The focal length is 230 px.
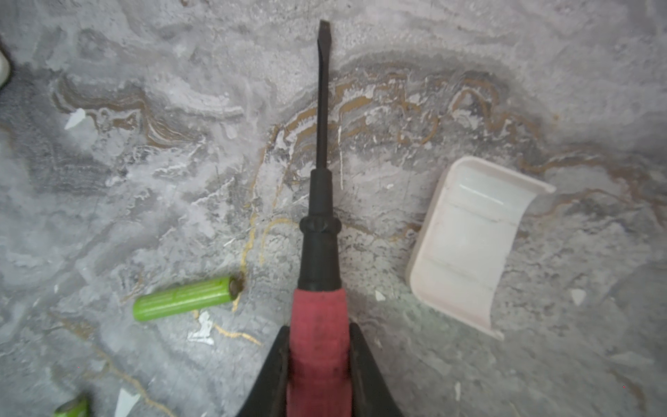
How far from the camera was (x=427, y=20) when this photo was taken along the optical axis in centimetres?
10.6

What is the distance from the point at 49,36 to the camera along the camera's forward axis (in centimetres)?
12.5

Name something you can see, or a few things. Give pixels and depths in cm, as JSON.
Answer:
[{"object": "screwdriver", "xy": [320, 253], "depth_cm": 8.2}, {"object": "white cover", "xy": [466, 245], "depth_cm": 9.3}]

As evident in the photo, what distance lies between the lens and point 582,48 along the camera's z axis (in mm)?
98

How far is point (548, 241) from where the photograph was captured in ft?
0.307

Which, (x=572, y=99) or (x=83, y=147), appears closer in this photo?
(x=572, y=99)

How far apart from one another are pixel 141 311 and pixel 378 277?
10.0 centimetres

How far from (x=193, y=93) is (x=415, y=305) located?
0.137 m

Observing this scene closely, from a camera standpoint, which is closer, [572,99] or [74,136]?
[572,99]

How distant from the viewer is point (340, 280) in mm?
83

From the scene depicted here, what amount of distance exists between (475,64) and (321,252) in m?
0.102

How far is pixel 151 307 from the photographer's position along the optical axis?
9.7 cm

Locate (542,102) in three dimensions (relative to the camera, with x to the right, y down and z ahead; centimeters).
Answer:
(9.5, -4.0, 9.8)

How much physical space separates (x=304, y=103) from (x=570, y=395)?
0.153 m

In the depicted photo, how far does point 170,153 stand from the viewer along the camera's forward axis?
0.369 feet

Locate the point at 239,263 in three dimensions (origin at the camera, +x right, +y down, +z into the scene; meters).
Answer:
(-0.035, 0.025, 0.105)

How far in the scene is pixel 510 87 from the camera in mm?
100
